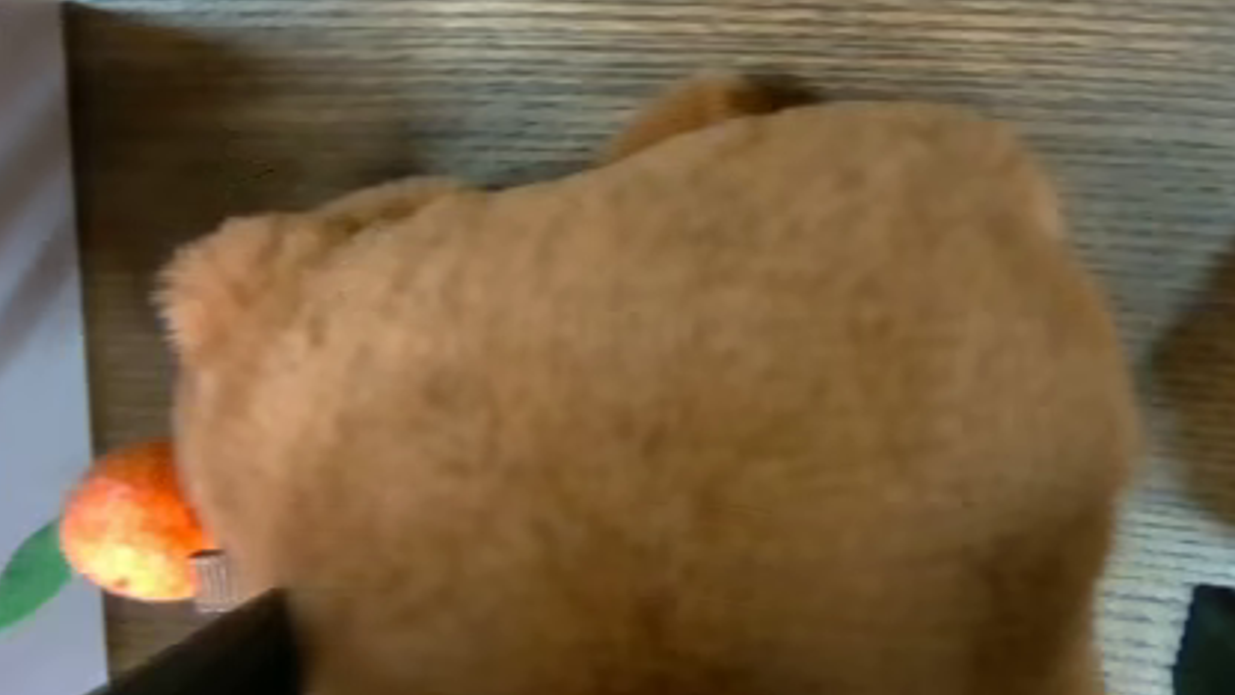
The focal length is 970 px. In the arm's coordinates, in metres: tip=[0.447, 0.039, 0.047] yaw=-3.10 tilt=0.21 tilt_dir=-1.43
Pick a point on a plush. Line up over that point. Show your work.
Plush: pixel (657, 429)
Spot straight below the gripper: (761, 626)
Error right in the picture ≈ -0.008 m
Error up in the picture ≈ 0.023 m
Picture right, in the arm's axes = (cos(yaw), sin(yaw)) = (cos(-3.10), sin(-3.10)) = (-0.999, -0.042)
Picture up, in the arm's axes = (-sin(yaw), cos(yaw)) = (0.042, -0.999)
Move = error right × picture right + error up × picture up = -0.008 × (-0.999, -0.042) + 0.023 × (0.042, -0.999) = (0.009, -0.023) m
Target = tip + move = (0.447, 0.039) + (0.009, -0.023) = (0.456, 0.016) m
Length of the move = √(0.009² + (-0.023)²) = 0.025 m
Lined up before moving (within 0.02 m)? 0.025 ≥ 0.02, so no
